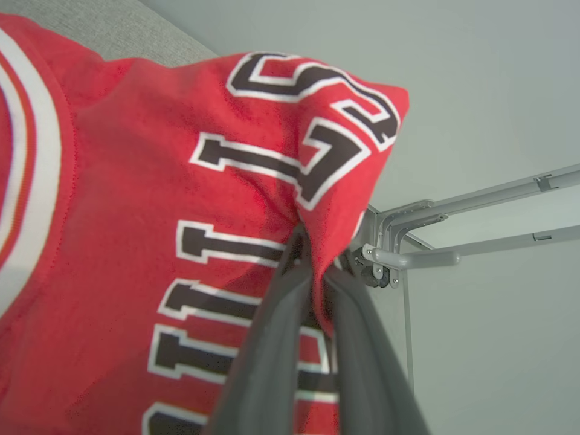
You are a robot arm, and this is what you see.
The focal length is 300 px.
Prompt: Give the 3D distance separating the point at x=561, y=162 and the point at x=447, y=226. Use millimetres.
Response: 327

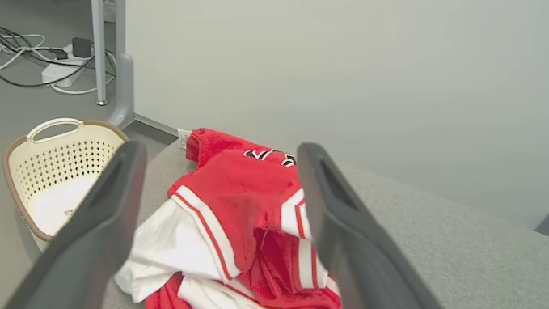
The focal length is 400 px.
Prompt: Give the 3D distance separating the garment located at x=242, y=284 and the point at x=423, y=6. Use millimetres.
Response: 558

